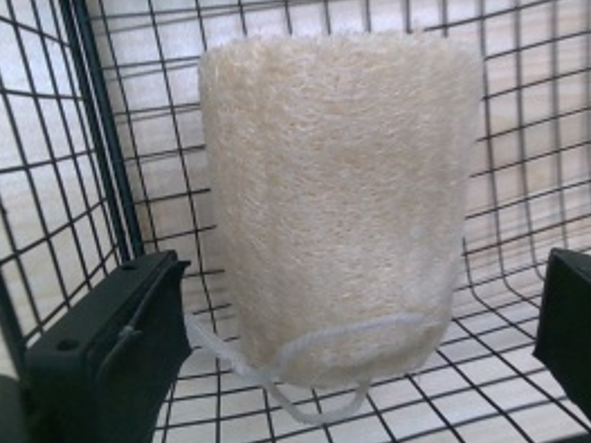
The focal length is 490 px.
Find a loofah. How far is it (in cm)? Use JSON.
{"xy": [340, 115], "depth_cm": 9.4}
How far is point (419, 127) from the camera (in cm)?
9.8
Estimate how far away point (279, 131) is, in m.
0.10
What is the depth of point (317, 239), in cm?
10.2
